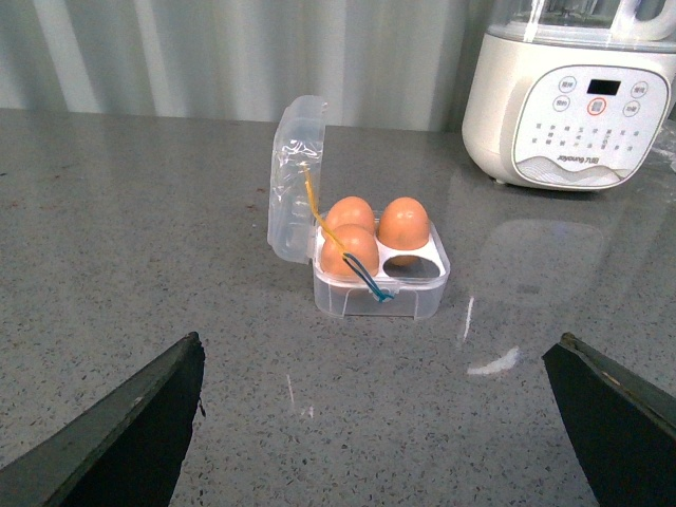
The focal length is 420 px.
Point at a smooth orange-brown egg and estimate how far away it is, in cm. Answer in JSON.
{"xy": [405, 221], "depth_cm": 32.3}
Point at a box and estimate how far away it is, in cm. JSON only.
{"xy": [414, 285], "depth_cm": 28.9}
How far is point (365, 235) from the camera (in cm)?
29.7
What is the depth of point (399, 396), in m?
0.249
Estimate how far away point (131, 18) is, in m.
0.652
